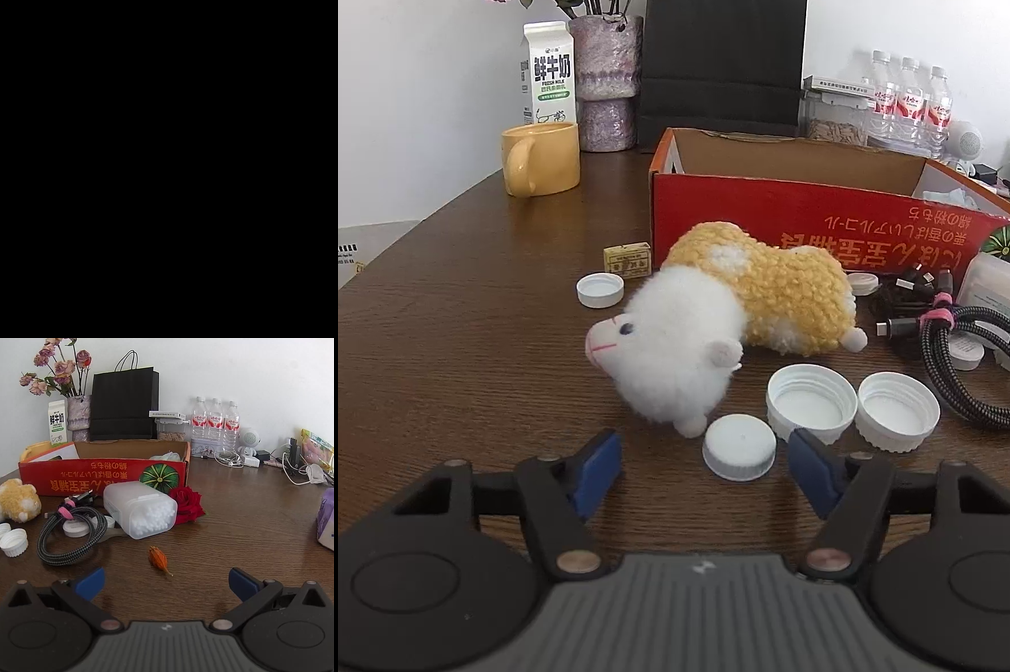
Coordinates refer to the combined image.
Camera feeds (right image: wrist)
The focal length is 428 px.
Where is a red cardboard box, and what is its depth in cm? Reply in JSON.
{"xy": [821, 208], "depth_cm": 27.1}
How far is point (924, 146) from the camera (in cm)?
68.3
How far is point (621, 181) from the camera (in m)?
0.512
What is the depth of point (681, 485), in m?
0.160
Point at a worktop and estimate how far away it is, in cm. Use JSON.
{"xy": [439, 339], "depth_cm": 22.7}
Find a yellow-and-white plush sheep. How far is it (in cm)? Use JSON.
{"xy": [730, 316], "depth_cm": 18.4}
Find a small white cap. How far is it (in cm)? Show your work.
Location: (739, 447)
Edge pixels: (702, 448), (776, 448)
Size in pixels = 776 - 702 = 74 px
Actual size: about 2.9 cm
Depth = focal length * actual size / size in pixels = 428 * 2.9 / 74 = 16.8 cm
